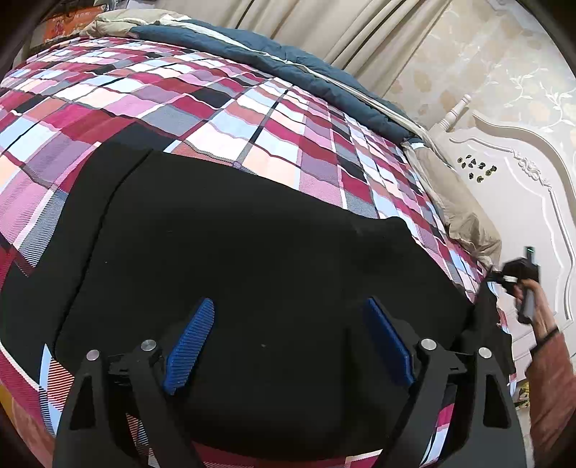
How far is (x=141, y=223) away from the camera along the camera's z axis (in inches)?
4.51

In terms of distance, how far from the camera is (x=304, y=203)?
180 millimetres

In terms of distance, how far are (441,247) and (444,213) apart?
16.4 centimetres

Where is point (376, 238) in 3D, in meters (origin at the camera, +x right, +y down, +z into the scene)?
(0.086, -0.003, 0.204)

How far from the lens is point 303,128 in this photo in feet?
1.234

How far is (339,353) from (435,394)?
0.085m

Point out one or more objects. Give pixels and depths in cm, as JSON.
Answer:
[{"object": "bed", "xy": [216, 108], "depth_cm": 26.8}]

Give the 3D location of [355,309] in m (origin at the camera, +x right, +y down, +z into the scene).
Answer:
(0.048, 0.049, 0.147)

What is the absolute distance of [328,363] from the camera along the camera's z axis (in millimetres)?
116

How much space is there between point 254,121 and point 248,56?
1.636 feet

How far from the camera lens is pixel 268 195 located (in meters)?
0.169

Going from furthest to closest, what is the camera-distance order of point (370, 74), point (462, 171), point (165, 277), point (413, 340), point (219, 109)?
1. point (370, 74)
2. point (462, 171)
3. point (219, 109)
4. point (165, 277)
5. point (413, 340)

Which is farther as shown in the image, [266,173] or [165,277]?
[266,173]

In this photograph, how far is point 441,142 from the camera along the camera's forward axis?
104.3cm

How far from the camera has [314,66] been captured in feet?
2.078

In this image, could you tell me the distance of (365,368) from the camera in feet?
0.383

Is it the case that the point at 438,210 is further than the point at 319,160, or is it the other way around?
the point at 438,210

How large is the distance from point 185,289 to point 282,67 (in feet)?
2.548
